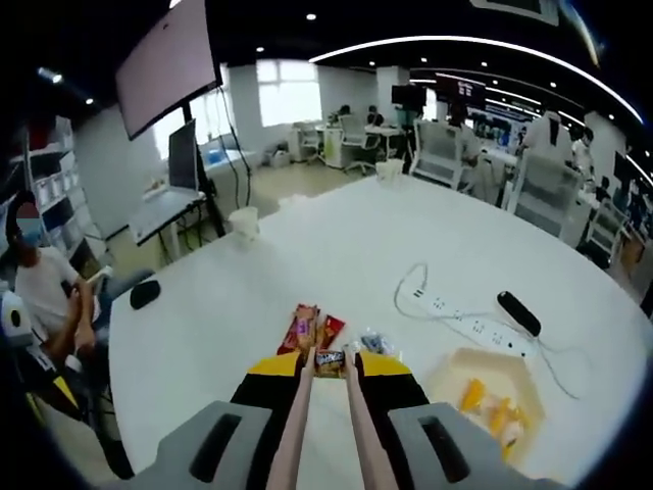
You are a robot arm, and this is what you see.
Depth estimate for the spot at (254,189), please. Roughly is fine. Answer: Around 324 centimeters.
Depth estimate for the spot at (151,205), please. Roughly is fine. Answer: Around 63 centimeters.
Depth estimate for the spot at (222,293), please. Roughly is fine. Answer: Around 39 centimeters.
Depth estimate for the spot at (398,368), please. Roughly is fine. Answer: Around 8 centimeters.
Depth estimate for the spot at (496,284), please. Roughly is fine. Answer: Around 35 centimeters.
Depth estimate for the spot at (329,131), please. Roughly is fine. Answer: Around 336 centimeters.
